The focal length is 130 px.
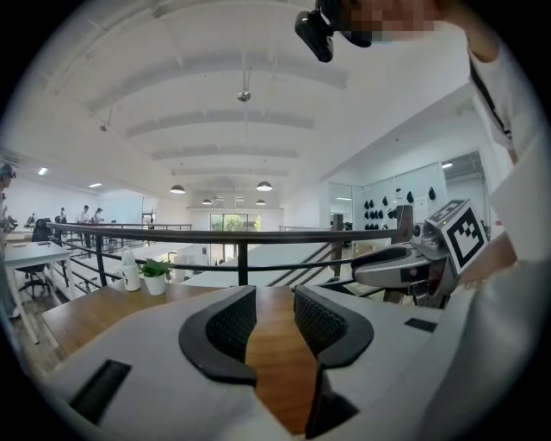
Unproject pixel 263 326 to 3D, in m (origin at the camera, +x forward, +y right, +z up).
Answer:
(0.367, -0.044, -0.350)

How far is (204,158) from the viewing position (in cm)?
408.6

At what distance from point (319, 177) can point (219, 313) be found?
350.2cm

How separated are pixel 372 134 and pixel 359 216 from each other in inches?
118.71

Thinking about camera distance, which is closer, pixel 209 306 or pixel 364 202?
pixel 209 306

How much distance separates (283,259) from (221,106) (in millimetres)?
3735

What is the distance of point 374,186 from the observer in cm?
341.9

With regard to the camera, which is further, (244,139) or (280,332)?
(244,139)

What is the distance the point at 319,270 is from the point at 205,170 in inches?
208.79

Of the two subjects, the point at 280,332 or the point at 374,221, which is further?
the point at 374,221

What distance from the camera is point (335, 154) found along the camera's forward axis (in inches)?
93.56

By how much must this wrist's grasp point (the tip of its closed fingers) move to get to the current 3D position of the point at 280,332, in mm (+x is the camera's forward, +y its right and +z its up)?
(230, 5, -297)

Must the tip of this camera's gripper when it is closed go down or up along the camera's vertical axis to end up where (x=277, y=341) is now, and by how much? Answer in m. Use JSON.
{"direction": "down", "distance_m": 0.295}

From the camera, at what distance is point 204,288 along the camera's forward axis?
1.901 ft

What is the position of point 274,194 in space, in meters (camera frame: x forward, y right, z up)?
(6.054, -0.087, 1.280)

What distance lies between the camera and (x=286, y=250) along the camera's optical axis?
2.447 metres

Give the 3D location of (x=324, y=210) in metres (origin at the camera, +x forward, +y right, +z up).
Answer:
(3.594, 1.372, 0.309)

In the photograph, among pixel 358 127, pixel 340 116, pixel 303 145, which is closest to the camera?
pixel 358 127

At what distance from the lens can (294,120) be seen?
9.369 ft

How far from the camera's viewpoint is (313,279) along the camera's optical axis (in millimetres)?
2524

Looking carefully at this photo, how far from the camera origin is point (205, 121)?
2674 mm

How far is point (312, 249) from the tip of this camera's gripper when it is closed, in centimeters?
257.9

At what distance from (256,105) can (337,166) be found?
229.2 cm

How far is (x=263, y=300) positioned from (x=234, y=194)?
237.00 inches

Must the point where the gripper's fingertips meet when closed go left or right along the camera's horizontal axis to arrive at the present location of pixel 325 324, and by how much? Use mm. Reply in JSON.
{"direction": "right", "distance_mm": 20}

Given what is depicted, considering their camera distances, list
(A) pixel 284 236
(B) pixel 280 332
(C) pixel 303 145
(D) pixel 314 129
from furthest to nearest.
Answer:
(C) pixel 303 145 > (D) pixel 314 129 > (A) pixel 284 236 > (B) pixel 280 332

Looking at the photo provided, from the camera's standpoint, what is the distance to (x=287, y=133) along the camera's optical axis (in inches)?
131.35
